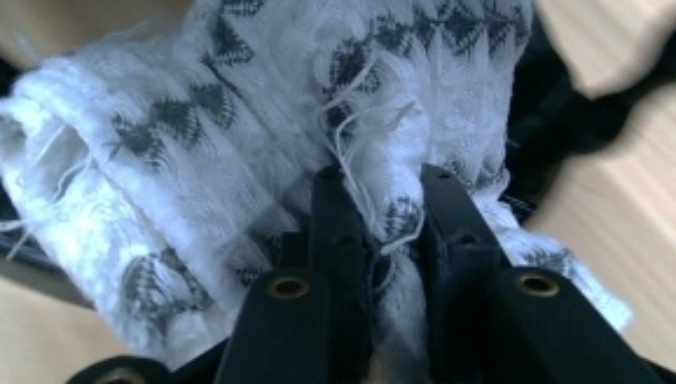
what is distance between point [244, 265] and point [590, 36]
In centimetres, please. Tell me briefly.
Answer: Estimated: 24.9 cm.
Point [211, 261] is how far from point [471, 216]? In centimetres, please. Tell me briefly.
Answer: It's about 4.4 cm.
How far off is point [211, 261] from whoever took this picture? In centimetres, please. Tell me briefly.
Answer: Estimated at 8.7 cm.
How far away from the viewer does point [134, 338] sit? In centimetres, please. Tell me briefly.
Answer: Point [134, 338] sits about 8.4 cm away.
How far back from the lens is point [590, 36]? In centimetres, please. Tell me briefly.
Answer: Around 26.4 cm.
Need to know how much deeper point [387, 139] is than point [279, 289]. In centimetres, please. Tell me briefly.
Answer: It's 2.2 cm farther away.
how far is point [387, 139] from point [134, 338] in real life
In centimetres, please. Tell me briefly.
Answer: I'd say 5.5 cm.
